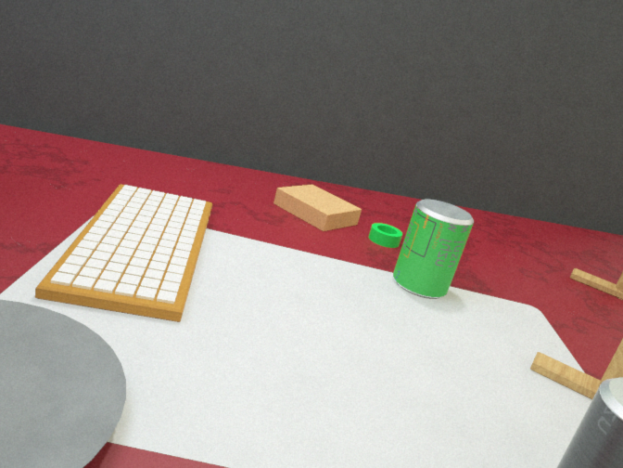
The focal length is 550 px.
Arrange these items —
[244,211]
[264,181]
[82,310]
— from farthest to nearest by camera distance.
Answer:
1. [264,181]
2. [244,211]
3. [82,310]

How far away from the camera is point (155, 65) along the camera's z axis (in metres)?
0.961

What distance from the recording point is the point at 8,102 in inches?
37.04

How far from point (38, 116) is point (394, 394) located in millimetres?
793

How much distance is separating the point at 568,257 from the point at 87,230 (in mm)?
822

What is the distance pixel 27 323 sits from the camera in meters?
0.447

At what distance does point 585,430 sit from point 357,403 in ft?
0.596

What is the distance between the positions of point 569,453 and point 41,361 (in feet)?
1.256

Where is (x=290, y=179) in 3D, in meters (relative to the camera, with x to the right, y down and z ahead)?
(-0.039, -0.102, 1.040)

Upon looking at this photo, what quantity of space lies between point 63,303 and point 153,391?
142mm

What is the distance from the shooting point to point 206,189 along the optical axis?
2.873 ft

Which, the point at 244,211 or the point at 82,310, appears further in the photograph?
the point at 244,211

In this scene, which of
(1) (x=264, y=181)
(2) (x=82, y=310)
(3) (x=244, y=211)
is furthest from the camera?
(1) (x=264, y=181)

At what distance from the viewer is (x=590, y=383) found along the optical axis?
22.80 inches

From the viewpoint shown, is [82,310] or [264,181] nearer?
[82,310]

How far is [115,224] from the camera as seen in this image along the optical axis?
2.108 feet

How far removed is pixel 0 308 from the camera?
45.2cm

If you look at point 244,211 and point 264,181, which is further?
point 264,181

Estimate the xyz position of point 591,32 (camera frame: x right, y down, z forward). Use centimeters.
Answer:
(55.1, -39.5, 108.7)

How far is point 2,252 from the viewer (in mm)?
561

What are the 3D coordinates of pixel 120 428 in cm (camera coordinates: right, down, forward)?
(-13.2, 13.5, 38.6)

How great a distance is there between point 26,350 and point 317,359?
0.803 feet

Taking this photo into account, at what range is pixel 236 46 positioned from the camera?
973 millimetres
